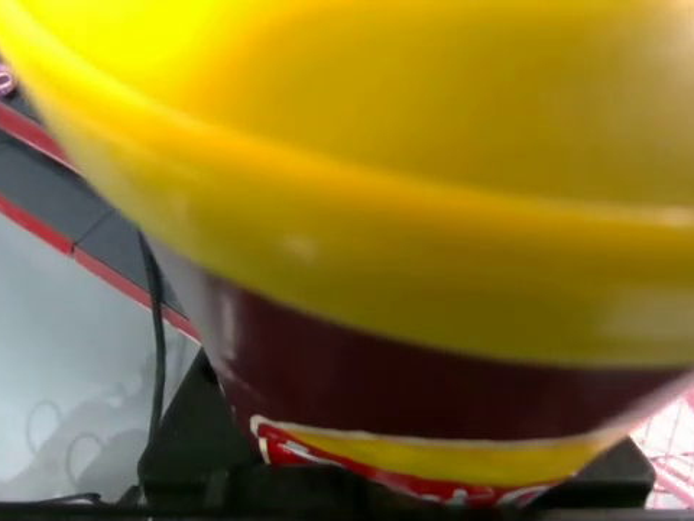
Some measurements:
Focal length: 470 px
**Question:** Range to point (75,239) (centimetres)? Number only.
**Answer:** 110.7

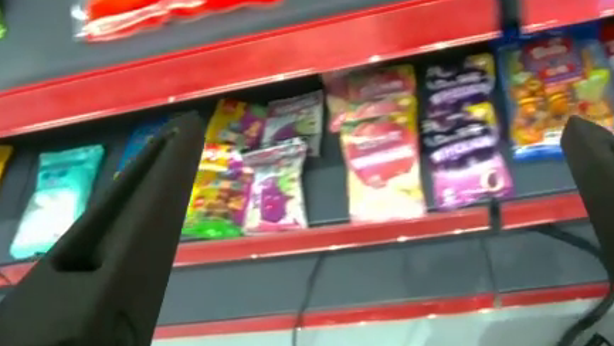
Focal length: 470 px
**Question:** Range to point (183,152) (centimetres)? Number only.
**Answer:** 11.5

